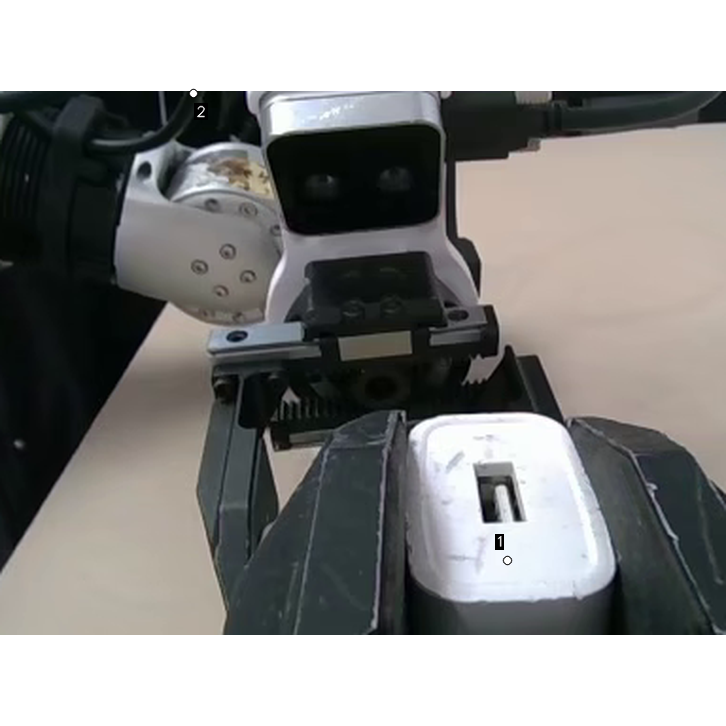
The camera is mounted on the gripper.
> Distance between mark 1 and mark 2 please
7.3 inches
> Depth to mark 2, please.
8.6 inches
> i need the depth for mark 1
3.0 inches
